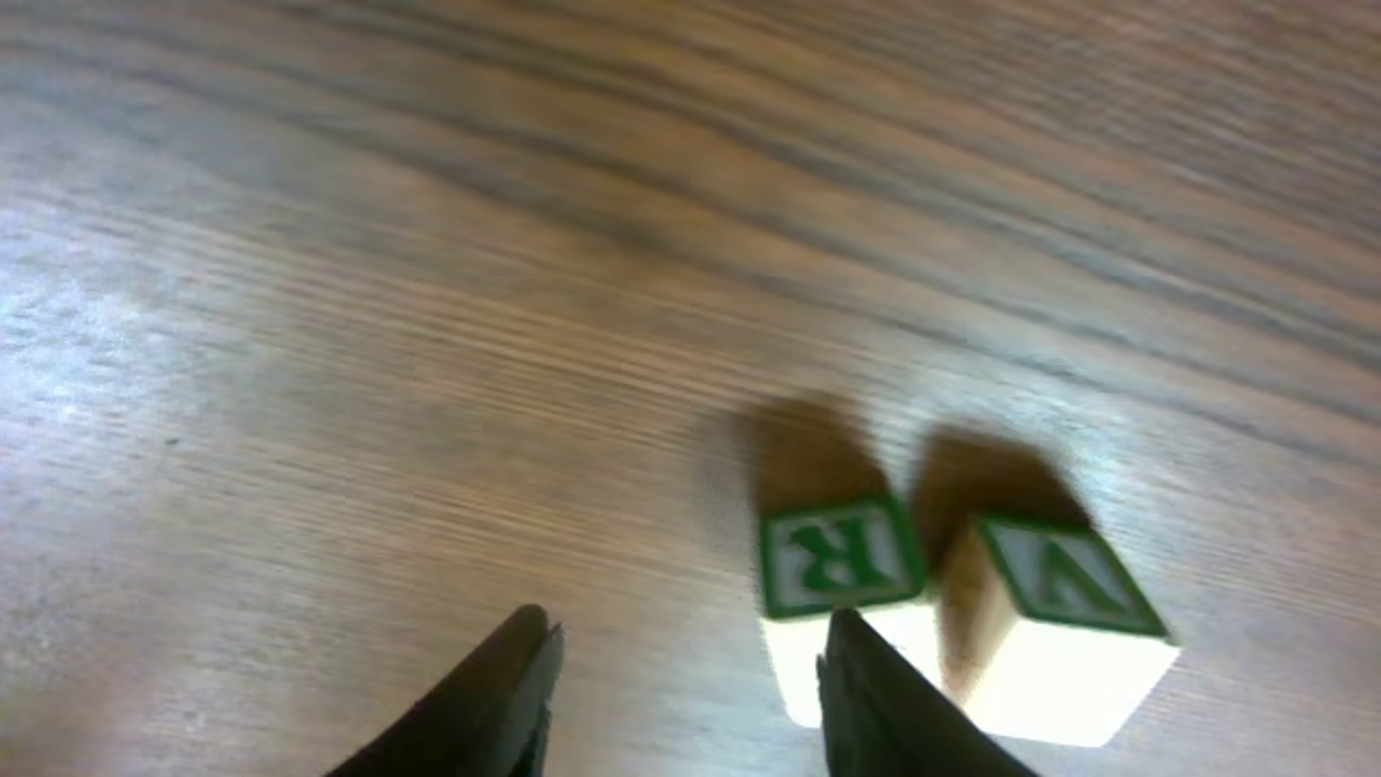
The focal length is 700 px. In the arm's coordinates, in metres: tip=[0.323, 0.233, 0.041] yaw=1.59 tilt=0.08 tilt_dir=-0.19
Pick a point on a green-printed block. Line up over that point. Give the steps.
Green-printed block: pixel (842, 551)
Where the gripper would land: (689, 438)
Offset right in the picture ≈ 0.030 m
Offset up in the picture ≈ -0.017 m
Picture right, in the arm's axes = (cos(yaw), sin(yaw)) = (cos(1.59), sin(1.59)) = (-0.019, 1.000)
Picture up, in the arm's axes = (-sin(yaw), cos(yaw)) = (-1.000, -0.019)
Move = offset right × picture right + offset up × picture up = 0.030 × (-0.019, 1.000) + (-0.017) × (-1.000, -0.019) = (0.016, 0.030) m
Target = tip + move = (0.323, 0.233) + (0.016, 0.030) = (0.339, 0.263) m
Distance to move = √(0.016² + 0.030²) = 0.034 m
Lined up before the move (within 0.02 m)? 0.034 ≥ 0.02, so no
